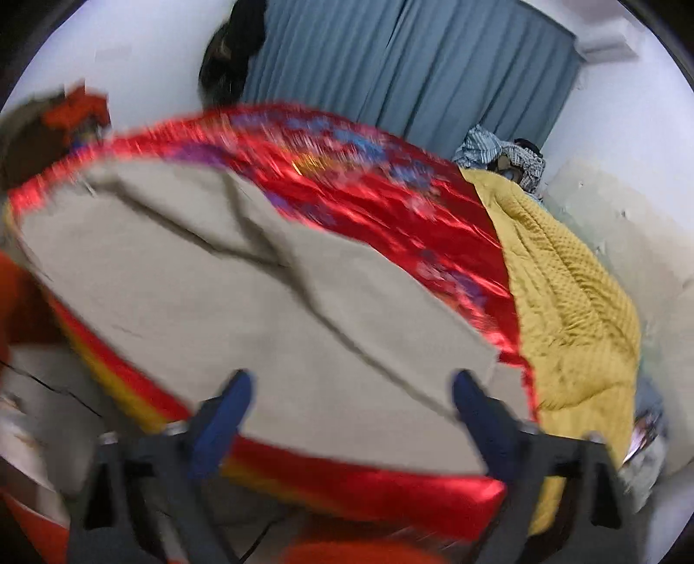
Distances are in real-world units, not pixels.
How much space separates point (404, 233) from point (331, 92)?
2.295 meters

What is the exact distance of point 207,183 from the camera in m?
0.412

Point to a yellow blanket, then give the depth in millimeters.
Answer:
[572, 303], 508 millimeters

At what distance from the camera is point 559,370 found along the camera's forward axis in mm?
352

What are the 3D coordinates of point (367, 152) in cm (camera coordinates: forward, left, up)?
(91.8, -6.1, 55.7)

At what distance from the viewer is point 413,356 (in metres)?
0.287

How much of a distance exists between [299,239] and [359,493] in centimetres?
27.7

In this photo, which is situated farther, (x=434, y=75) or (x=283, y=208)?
(x=434, y=75)

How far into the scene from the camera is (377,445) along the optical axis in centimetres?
20.4

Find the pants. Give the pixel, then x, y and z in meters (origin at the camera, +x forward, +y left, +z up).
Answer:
[243,313], at (0.268, 0.115, -0.017)

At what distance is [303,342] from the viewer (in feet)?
0.863

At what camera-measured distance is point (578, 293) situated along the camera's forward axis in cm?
52.3

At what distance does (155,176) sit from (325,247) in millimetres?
383

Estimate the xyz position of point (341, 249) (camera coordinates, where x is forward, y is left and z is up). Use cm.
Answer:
(34.9, 1.3, 6.3)

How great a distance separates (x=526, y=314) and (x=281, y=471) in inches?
20.23

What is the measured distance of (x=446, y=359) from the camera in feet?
0.976

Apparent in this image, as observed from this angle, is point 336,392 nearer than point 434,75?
Yes

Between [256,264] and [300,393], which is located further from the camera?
[256,264]

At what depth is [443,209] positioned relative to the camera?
2.242ft
